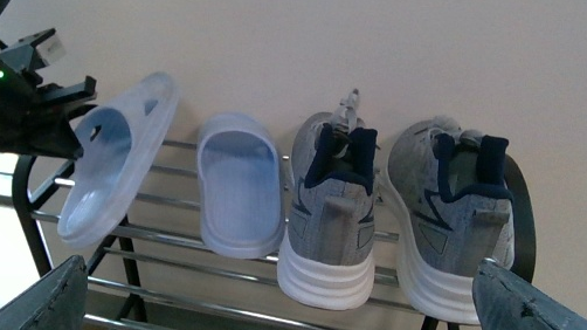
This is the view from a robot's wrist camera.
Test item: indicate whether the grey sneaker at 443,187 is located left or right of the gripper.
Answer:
Hmm, right.
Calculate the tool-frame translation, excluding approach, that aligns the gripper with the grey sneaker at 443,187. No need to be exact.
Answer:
Move 15 cm right and 12 cm down.
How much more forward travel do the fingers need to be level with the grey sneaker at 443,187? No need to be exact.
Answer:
I'd say 23 cm.
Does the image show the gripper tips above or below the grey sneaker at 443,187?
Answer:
In the image, the gripper tips are below the grey sneaker at 443,187.
